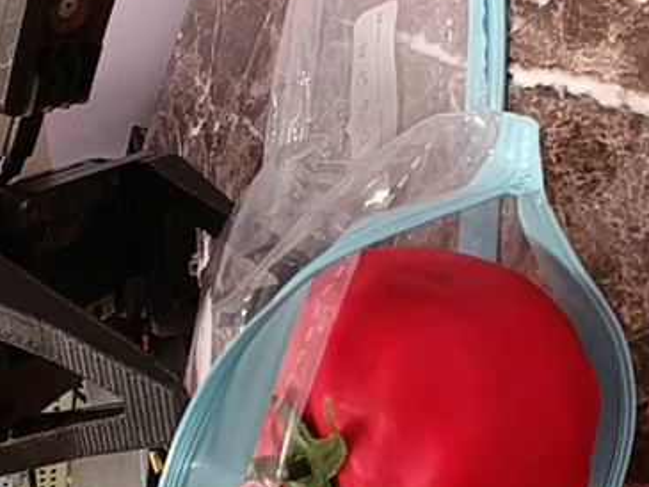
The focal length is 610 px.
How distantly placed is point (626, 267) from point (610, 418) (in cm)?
3.3

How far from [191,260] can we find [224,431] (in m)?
0.127

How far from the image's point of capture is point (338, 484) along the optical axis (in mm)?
87

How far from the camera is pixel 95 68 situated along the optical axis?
0.169m

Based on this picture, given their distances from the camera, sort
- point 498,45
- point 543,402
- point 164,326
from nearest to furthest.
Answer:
1. point 543,402
2. point 498,45
3. point 164,326

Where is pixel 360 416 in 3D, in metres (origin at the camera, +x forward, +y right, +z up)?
(0.087, 0.005, -0.025)

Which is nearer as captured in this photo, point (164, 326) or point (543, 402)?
point (543, 402)

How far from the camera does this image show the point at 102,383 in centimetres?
12.4

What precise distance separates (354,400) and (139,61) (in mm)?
488

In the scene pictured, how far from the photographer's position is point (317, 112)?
0.816 feet

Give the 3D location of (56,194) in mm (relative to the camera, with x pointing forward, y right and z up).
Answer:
(174, -82, 16)

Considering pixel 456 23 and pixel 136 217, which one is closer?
pixel 456 23

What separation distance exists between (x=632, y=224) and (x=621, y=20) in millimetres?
51

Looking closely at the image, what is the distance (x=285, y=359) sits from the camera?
95 millimetres

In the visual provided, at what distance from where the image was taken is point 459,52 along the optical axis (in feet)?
0.585

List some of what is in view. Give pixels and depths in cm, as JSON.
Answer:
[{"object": "red tomato", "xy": [432, 438], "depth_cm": 8.2}]

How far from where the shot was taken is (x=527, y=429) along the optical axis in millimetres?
84

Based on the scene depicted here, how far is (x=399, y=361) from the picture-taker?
3.43 inches
